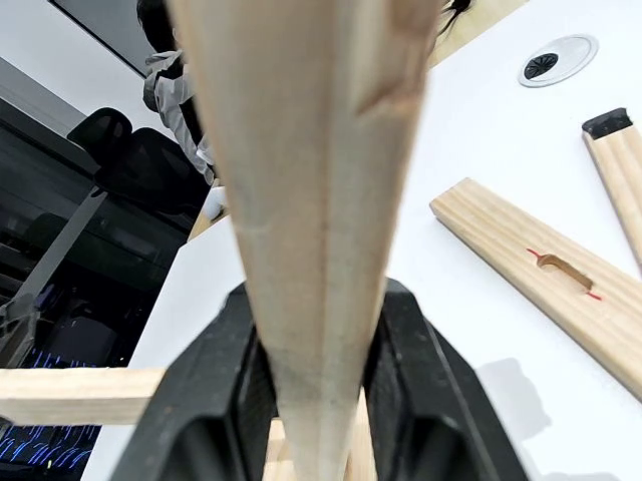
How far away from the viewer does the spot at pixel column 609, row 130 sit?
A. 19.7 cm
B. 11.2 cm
A.
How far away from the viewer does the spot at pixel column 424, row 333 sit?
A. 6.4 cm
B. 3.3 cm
A.
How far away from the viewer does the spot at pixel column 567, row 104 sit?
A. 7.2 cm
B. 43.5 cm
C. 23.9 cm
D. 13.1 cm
C.
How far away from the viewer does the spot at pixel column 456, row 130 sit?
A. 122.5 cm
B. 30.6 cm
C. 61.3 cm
B.
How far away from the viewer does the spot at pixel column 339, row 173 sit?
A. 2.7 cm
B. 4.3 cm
B.
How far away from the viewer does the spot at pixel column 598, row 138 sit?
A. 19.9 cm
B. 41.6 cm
A.
